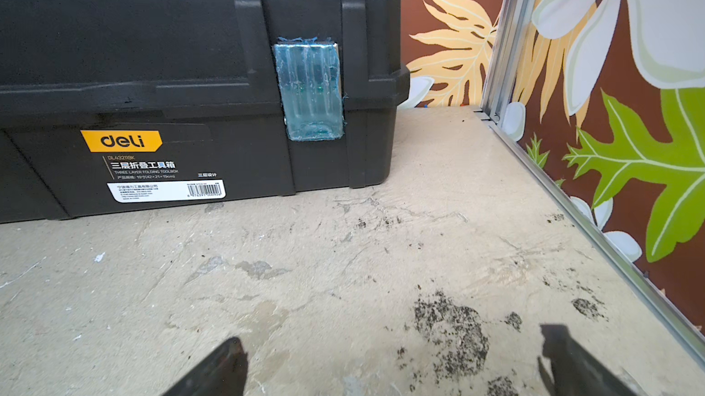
(1) How far past the fingertips, in the pointing direction, is the black toolbox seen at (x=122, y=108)?
1) 74 mm
2) 105 mm
3) 150 mm
Solution: 3
(2) What move in the plane perpendicular to the gripper's axis makes the tool tip face the black toolbox head-on?
1) left 194 mm, up 33 mm
2) left 194 mm, down 33 mm
3) right 194 mm, up 33 mm
4) right 194 mm, down 33 mm
Solution: 1
(3) For alignment with the label seen at (x=128, y=192), would you move the gripper left or right?
1) left
2) right
Solution: 1
(4) Distance the end effector must still advance to come level with the label seen at (x=128, y=192)?
1) 77 mm
2) 113 mm
3) 166 mm
Solution: 3
